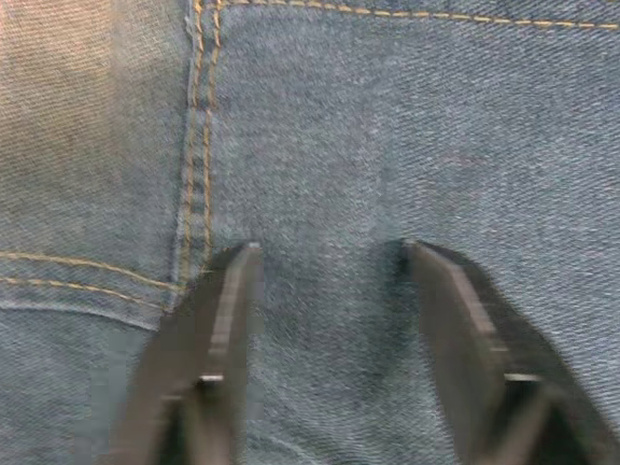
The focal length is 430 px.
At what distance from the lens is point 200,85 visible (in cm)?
10.0

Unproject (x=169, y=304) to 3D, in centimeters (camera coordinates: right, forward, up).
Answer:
(-3.5, 10.5, -1.8)

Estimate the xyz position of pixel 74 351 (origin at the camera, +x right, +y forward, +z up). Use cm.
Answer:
(-5.9, 10.5, -3.0)

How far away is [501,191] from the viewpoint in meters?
0.105

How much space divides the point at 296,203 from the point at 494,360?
56 mm

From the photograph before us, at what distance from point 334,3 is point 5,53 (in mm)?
83

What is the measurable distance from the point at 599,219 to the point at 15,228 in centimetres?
14.4

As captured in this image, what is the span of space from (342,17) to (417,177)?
0.042 metres

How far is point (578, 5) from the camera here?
0.326 feet

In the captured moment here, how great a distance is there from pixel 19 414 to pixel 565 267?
0.142 metres

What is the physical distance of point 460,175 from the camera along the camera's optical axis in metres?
0.104

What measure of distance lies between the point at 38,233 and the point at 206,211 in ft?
0.141

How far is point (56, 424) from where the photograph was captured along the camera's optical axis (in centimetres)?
10.6

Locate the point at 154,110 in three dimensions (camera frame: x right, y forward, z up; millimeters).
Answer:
(-39, 103, 30)

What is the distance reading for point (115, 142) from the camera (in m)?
0.104

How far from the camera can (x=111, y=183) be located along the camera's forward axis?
105 millimetres

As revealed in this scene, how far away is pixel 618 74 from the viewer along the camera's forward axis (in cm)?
10.1

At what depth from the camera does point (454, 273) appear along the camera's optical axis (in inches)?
3.13
